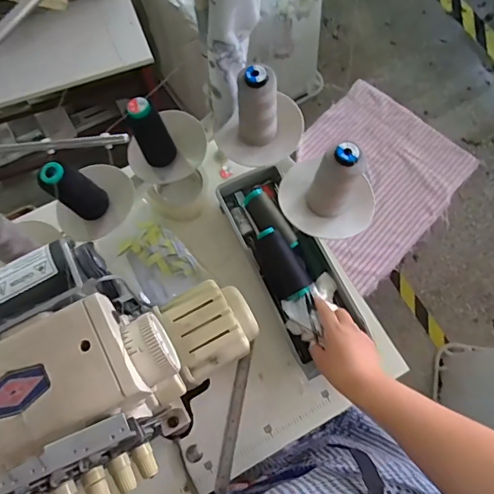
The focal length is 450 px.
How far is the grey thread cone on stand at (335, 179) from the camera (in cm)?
52.7
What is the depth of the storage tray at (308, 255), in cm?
71.8
